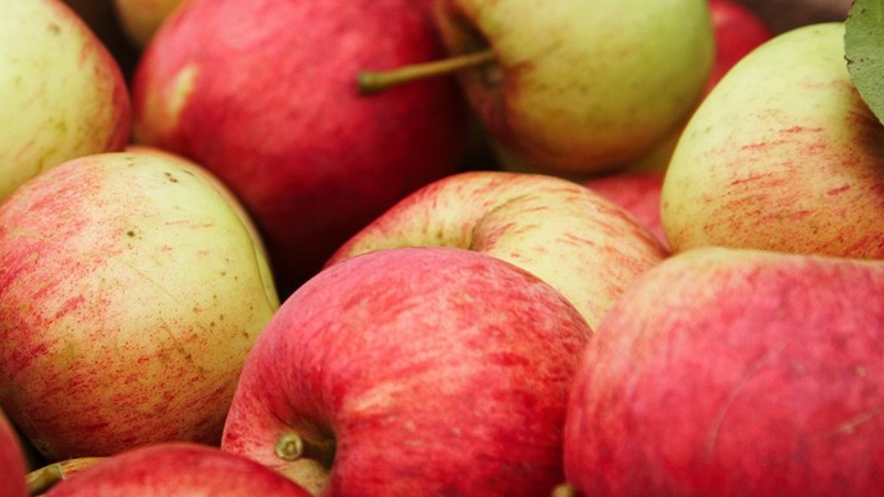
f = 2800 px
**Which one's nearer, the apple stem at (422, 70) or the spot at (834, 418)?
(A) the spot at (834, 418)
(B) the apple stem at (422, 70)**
(A) the spot at (834, 418)

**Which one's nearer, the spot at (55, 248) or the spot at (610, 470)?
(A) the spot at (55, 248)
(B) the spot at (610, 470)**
(B) the spot at (610, 470)

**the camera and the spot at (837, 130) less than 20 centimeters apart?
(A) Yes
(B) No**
(B) No

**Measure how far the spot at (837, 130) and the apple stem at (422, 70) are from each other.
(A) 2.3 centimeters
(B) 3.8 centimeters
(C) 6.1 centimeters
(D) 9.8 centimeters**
(D) 9.8 centimeters

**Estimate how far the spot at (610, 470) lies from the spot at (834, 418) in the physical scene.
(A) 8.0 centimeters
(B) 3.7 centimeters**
(B) 3.7 centimeters

